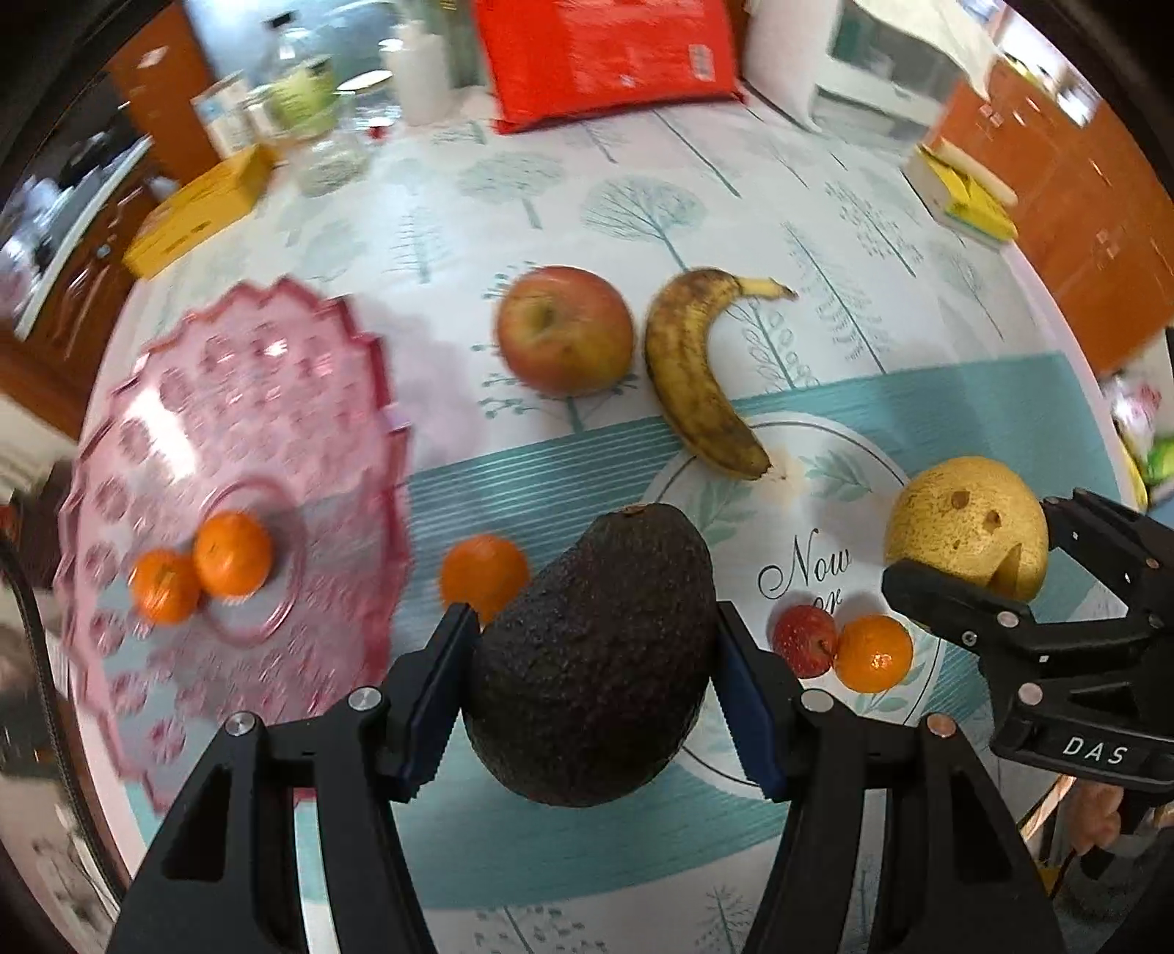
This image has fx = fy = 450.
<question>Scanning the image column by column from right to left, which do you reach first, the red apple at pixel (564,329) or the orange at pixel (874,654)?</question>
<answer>the orange</answer>
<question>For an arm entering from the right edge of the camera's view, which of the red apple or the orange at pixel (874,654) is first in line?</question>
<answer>the orange</answer>
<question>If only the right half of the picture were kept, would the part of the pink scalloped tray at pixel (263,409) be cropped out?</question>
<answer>yes</answer>
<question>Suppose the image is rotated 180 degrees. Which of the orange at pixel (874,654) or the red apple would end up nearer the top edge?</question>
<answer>the orange</answer>
